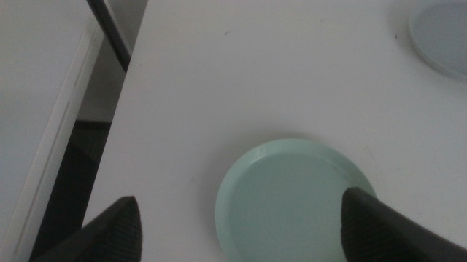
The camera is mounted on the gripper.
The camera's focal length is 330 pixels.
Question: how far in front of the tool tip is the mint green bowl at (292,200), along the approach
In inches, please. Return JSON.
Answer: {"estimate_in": 8.8}

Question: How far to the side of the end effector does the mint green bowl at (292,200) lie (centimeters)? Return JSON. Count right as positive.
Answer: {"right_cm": 6.4}

